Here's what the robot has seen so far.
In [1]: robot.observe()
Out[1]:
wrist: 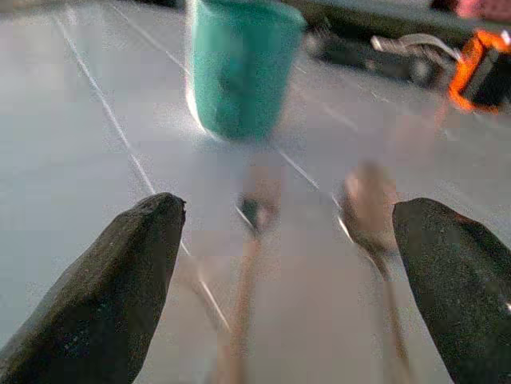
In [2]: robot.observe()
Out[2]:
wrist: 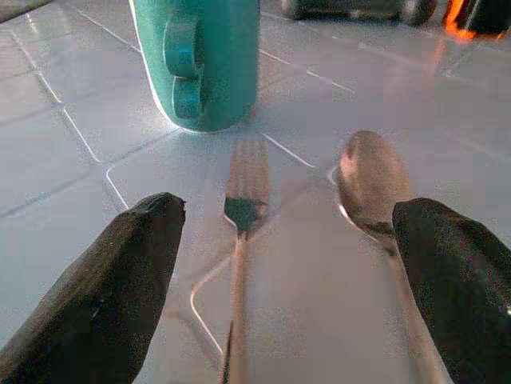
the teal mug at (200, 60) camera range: 18.3 cm
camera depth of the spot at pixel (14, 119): 25.5 cm
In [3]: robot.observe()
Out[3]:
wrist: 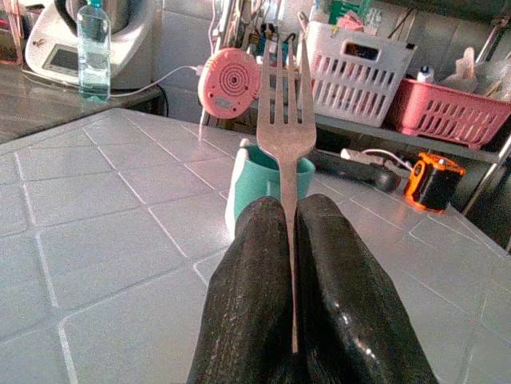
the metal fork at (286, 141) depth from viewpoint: 12.7 cm
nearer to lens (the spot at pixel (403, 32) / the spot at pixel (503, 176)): The spot at pixel (503, 176)
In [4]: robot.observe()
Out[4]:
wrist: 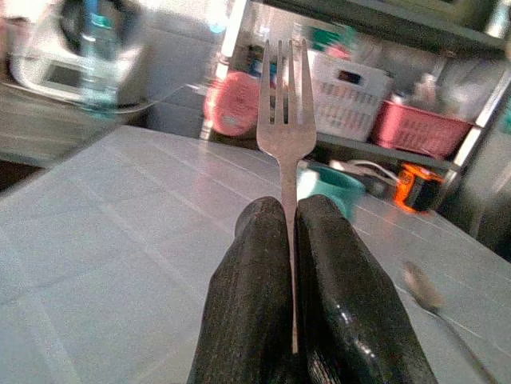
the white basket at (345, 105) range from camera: 84.9 cm
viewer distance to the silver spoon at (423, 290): 36.7 cm
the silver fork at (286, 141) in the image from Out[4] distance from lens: 12.6 cm
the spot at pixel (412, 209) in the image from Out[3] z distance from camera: 56.8 cm
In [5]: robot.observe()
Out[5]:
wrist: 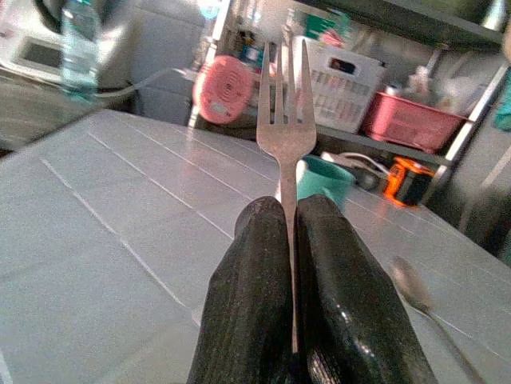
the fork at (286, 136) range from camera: 12.6 cm
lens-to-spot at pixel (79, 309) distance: 21.8 cm
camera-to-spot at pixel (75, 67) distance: 71.7 cm
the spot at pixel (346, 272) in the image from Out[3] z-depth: 6.2 cm
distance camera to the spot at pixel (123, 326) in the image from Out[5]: 21.5 cm
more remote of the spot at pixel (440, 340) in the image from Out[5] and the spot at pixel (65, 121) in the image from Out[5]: The spot at pixel (65, 121) in the image from Out[5]
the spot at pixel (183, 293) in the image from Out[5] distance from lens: 26.1 cm
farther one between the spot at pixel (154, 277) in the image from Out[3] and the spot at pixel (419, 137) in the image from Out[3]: The spot at pixel (419, 137) in the image from Out[3]
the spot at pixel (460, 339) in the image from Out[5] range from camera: 31.2 cm
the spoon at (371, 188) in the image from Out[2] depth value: 16.9 cm
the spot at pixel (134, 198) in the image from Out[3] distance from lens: 38.4 cm
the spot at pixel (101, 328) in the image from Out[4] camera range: 22.5 cm
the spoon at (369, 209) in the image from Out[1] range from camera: 20.0 cm
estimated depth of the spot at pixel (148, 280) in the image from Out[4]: 28.5 cm
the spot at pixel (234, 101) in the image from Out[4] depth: 77.6 cm
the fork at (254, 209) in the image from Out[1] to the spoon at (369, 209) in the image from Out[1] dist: 7.2 cm
